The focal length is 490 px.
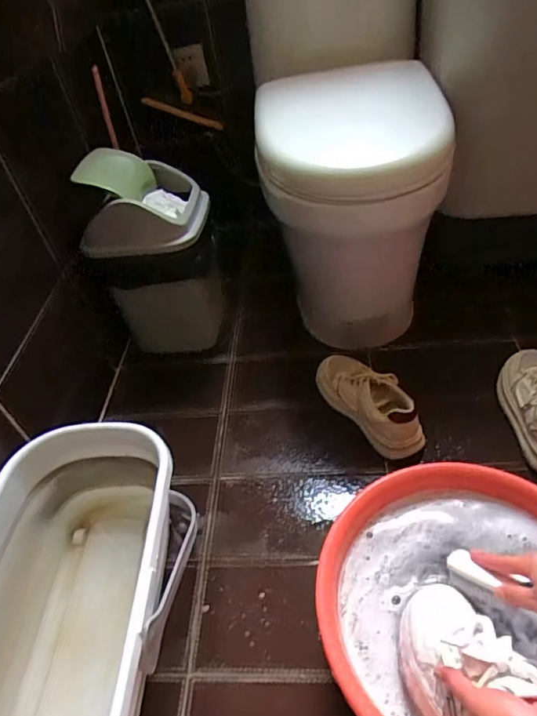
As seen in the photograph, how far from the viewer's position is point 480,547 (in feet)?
2.134

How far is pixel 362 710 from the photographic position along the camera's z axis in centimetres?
51.8

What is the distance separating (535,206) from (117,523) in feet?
3.470

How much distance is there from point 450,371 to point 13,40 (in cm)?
105.9

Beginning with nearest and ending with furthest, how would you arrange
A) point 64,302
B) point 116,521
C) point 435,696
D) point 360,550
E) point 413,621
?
1. point 435,696
2. point 413,621
3. point 360,550
4. point 116,521
5. point 64,302

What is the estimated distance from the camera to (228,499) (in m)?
0.855

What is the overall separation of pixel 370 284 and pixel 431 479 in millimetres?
366

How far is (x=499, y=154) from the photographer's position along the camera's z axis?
0.967 meters

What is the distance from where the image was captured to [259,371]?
3.559 feet

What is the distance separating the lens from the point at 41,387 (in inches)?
44.30

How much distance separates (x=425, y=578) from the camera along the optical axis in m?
0.639

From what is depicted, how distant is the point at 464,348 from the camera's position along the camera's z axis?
1025mm

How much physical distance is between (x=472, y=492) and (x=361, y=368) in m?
0.290

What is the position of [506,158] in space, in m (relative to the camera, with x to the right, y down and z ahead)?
(0.472, -0.398, 0.967)

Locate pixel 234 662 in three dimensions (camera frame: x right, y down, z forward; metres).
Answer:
(-0.047, 0.413, 0.667)

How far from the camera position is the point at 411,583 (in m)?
0.635

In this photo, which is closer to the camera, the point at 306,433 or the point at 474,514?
the point at 474,514

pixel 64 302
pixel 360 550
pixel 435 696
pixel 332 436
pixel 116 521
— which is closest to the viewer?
pixel 435 696

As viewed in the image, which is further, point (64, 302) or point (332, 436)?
point (64, 302)

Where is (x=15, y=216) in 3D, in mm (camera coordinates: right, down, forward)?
(-456, -254, 882)

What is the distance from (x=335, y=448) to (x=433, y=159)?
1.661 feet

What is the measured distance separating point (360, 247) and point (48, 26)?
0.664 meters

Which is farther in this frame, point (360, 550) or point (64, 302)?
point (64, 302)
